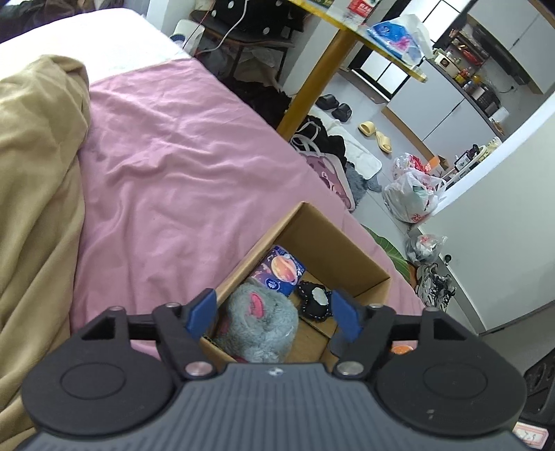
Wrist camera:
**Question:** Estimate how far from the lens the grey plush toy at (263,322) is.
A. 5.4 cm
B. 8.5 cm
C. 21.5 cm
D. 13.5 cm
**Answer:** C.

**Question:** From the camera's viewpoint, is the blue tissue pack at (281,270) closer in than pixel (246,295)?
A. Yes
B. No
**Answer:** B.

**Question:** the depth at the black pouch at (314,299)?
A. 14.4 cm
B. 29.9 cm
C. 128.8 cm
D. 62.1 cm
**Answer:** B.

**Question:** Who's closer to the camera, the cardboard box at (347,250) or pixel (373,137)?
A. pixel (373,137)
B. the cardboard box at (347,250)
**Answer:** B.

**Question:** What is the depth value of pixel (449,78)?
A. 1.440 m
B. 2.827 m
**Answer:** A.

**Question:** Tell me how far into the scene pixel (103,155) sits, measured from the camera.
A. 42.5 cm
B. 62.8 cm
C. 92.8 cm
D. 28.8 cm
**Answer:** D.

